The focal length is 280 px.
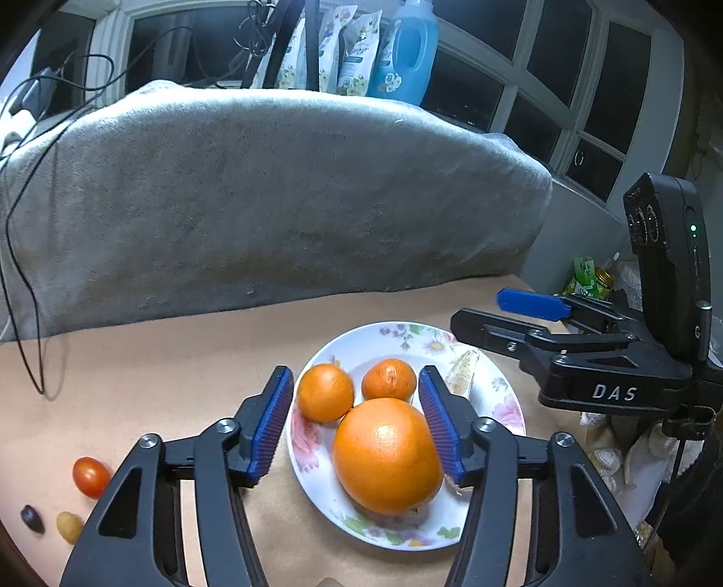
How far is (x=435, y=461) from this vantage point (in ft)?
0.41

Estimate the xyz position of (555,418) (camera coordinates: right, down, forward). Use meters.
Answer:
(0.206, 0.123, 0.215)

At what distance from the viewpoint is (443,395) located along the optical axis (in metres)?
0.09

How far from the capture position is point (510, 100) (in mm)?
910

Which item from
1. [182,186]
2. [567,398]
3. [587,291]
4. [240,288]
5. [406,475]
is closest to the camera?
[567,398]

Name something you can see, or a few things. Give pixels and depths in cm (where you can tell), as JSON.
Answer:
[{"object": "peeled fruit segment", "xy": [463, 368], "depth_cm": 19.5}, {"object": "flowered white plate", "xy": [362, 348], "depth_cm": 21.8}, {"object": "grey blanket-covered hump", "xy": [280, 203], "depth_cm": 19.2}, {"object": "cherry tomato", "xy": [91, 477]}, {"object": "dark small fruit", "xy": [32, 519]}, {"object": "small tangerine", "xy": [389, 379], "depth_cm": 18.3}]

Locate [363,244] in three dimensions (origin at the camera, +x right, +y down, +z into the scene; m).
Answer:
(0.006, -0.051, 0.252)

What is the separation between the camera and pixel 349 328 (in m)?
0.26

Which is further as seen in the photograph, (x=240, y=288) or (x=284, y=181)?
(x=240, y=288)

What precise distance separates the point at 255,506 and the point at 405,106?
0.34 meters

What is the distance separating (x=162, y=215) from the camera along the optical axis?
15.6cm

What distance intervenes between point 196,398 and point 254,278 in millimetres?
114

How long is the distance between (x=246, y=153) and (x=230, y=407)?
0.585ft

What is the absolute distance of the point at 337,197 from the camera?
0.679 feet

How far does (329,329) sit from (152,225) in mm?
178

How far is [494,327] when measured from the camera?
128 mm

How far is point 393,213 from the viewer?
23.8 cm

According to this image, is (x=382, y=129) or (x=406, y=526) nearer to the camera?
(x=406, y=526)
